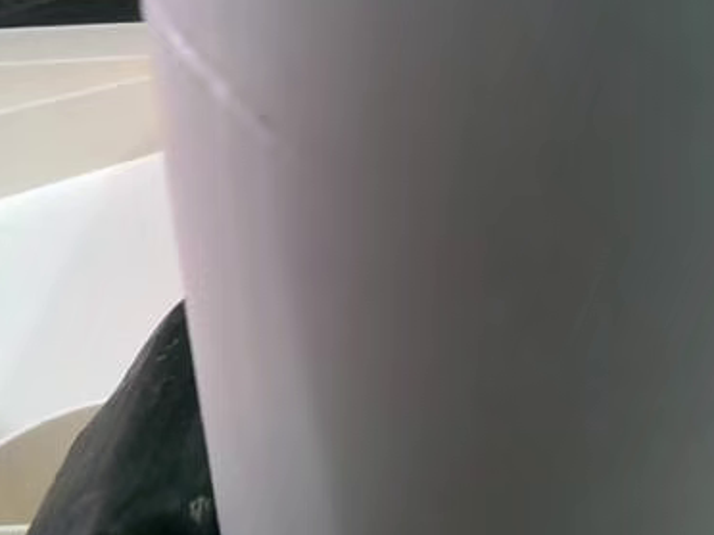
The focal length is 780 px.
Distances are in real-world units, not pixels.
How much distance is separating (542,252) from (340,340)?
0.016m

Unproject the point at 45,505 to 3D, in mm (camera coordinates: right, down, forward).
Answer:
(-25, 19, 64)

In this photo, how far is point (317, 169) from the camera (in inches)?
2.10

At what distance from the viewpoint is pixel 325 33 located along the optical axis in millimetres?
49

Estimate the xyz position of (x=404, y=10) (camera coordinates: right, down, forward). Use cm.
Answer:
(0.3, -1.6, 4.6)

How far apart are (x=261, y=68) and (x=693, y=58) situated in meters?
0.028

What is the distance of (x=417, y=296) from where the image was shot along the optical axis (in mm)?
55

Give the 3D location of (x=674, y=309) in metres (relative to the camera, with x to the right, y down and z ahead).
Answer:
(0.022, 0.003, 0.053)

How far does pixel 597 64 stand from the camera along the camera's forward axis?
46 mm

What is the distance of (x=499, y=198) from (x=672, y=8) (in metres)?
0.015

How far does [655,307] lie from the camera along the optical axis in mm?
53

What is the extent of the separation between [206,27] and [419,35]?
0.016 metres

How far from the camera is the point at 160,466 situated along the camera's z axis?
6.3 centimetres

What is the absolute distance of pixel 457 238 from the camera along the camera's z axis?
52 mm

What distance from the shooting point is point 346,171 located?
5.2 cm

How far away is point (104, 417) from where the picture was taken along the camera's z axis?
69 mm
